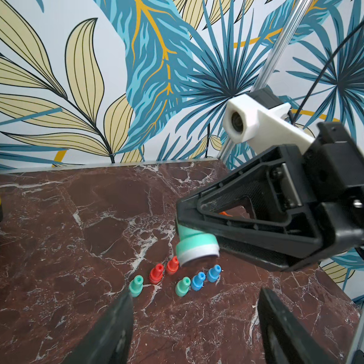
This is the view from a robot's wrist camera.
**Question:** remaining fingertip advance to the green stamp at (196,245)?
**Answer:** 0.028 m.

